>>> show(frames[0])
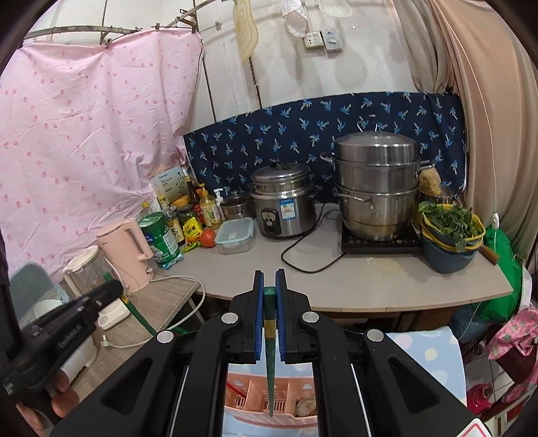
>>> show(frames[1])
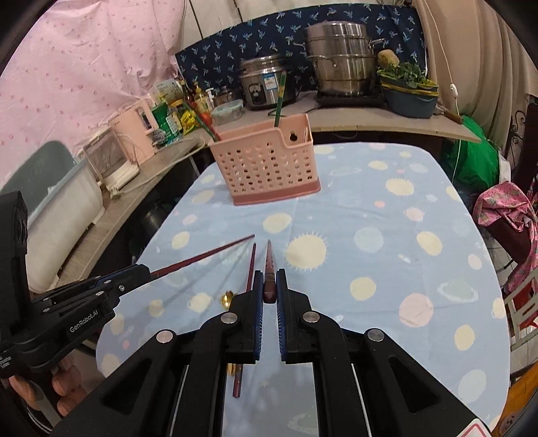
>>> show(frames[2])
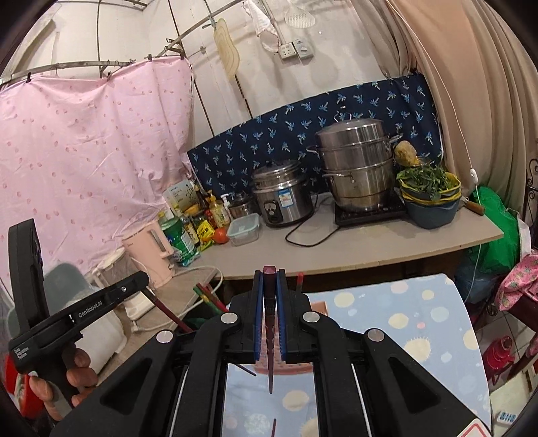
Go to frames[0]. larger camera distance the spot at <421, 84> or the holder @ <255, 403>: The spot at <421, 84>.
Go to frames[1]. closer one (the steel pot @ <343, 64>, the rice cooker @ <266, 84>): The steel pot.
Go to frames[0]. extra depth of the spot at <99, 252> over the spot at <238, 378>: 8.8 inches.
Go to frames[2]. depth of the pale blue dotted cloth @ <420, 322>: 13.2 inches.
